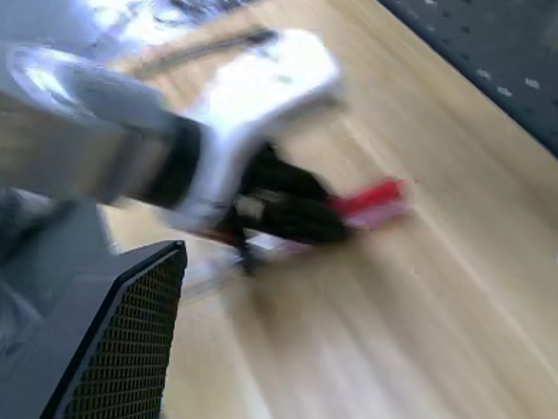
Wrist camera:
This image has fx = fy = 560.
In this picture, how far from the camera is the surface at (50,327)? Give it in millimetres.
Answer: 73mm
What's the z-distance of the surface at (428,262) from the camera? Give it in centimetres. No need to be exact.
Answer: 33cm
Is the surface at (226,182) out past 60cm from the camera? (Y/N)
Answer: N
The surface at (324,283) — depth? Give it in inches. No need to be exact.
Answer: 13in
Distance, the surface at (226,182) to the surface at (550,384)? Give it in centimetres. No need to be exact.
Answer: 19cm
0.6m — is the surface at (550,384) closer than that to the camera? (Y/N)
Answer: Y
